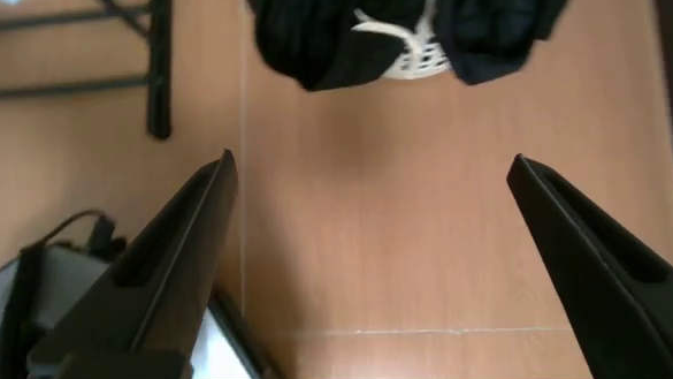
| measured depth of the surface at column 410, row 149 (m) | 0.727 |
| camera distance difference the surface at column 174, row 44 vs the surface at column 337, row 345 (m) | 0.123 |
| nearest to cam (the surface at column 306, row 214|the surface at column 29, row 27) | surface at column 306, row 214 |
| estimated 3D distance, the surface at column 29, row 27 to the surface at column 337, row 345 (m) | 0.986 |
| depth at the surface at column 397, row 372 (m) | 0.674 |
